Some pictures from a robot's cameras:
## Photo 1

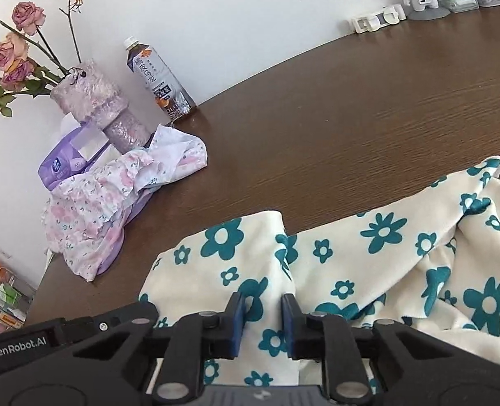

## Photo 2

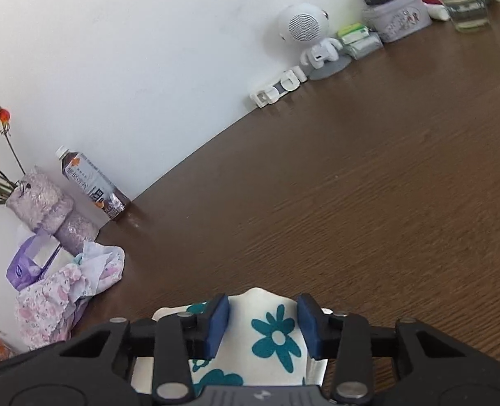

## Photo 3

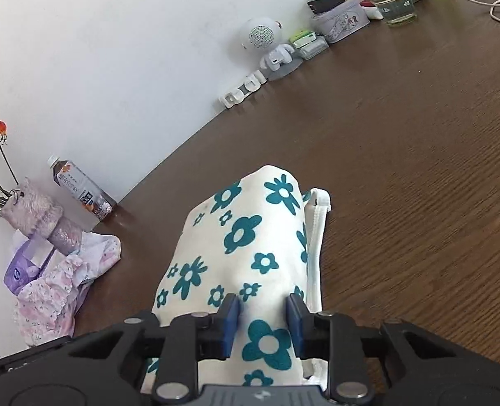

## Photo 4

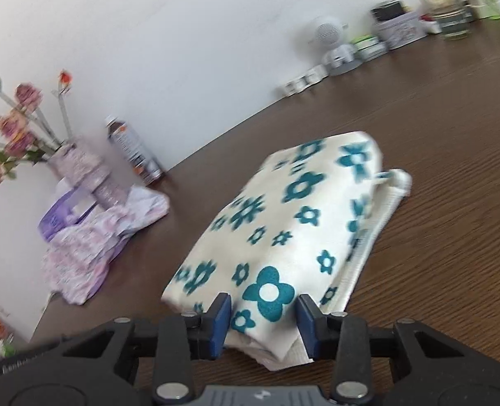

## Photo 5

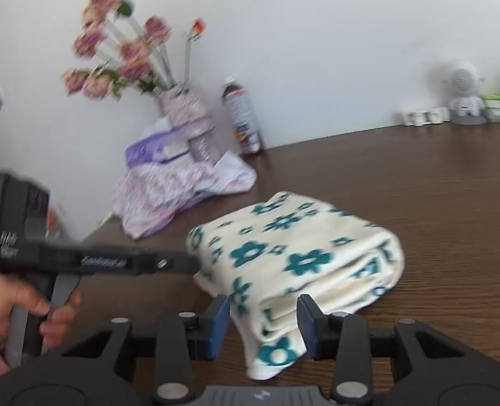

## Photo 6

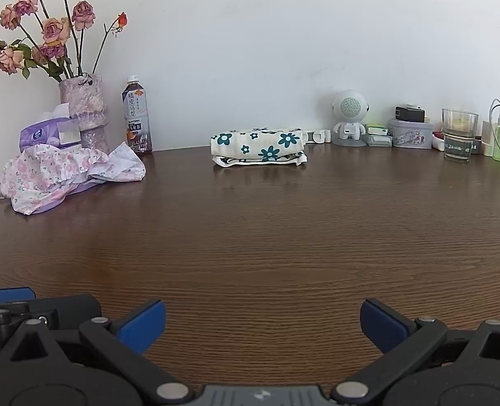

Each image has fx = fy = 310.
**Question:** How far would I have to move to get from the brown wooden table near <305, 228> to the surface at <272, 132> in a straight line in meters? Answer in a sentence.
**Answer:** They're about 0.301 metres apart.

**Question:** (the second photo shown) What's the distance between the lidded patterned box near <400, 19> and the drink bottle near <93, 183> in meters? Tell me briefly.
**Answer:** Approximately 0.679 metres.

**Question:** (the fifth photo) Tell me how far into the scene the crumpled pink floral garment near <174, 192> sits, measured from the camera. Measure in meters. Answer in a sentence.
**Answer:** It's 0.543 metres away.

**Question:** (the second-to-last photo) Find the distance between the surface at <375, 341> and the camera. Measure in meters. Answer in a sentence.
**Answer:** I'd say 0.081 metres.

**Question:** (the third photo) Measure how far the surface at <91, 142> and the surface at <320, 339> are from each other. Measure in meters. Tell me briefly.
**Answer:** approx 0.735 metres

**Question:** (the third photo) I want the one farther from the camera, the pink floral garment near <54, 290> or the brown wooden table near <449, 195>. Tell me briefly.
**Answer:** The pink floral garment, I'd say.

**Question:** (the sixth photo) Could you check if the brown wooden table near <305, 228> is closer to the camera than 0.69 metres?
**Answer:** Yep

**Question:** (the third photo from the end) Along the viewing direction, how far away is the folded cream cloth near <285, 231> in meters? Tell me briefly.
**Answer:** About 0.162 metres.

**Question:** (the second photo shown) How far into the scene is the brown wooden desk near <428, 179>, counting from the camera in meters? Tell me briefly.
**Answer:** About 0.200 metres from the camera.

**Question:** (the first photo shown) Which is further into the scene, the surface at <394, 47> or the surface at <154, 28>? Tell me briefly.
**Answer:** Farther: the surface at <154, 28>

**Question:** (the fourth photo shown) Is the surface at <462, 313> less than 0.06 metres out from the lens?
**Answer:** Nope

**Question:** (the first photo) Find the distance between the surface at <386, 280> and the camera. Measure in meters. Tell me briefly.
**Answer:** About 0.147 metres.

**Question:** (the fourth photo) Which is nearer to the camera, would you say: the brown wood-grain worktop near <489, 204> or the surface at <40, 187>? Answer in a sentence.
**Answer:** The brown wood-grain worktop near <489, 204> is in front.

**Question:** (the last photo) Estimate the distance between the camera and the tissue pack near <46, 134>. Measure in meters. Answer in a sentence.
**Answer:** It's 0.590 metres away.

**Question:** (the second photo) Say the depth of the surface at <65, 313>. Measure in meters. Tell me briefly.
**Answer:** Roughly 0.406 metres from the viewpoint.

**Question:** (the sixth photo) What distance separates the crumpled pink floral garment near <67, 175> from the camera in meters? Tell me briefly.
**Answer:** About 0.470 metres from the camera.

